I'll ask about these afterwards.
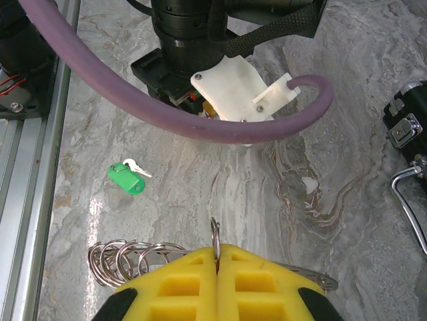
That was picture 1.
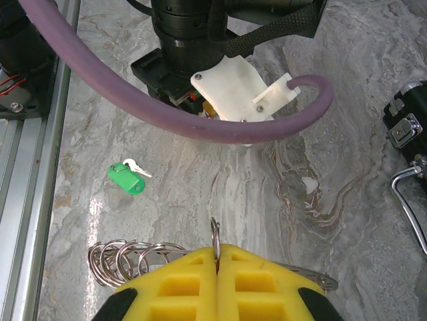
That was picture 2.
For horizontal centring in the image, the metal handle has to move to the left.
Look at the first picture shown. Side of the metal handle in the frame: right.
